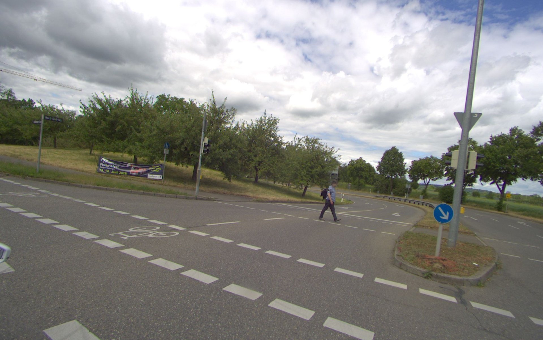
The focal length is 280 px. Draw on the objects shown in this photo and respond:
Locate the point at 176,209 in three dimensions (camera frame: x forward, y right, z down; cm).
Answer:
(997, -344, 111)

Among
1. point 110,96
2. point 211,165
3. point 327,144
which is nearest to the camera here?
point 211,165

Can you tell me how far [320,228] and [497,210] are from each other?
4329 centimetres

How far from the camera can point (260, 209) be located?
1364 centimetres

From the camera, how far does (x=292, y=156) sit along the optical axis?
2646 centimetres

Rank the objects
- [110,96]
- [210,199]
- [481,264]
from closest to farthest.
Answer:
[481,264]
[210,199]
[110,96]

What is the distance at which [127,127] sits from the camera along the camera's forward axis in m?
23.1

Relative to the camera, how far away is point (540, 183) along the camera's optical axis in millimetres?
30032

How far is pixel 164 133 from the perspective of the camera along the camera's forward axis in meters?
18.6

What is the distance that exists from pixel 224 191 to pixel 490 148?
38.7 m

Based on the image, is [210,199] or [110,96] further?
[110,96]

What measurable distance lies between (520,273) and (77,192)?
14.2m

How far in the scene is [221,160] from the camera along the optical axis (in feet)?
68.4

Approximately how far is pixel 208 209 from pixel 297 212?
5522mm

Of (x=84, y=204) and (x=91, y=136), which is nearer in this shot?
(x=84, y=204)

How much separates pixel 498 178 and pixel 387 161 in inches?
1167

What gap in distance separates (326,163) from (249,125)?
11294 mm

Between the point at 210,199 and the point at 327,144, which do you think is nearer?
the point at 210,199

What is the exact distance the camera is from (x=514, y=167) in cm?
3729

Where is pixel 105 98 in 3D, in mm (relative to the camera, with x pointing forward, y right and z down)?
(23654, -14166, -6431)

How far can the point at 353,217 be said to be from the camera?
1561 cm

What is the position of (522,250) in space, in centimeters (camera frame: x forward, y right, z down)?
(1041, 931, 259)

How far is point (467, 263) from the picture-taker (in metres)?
6.15
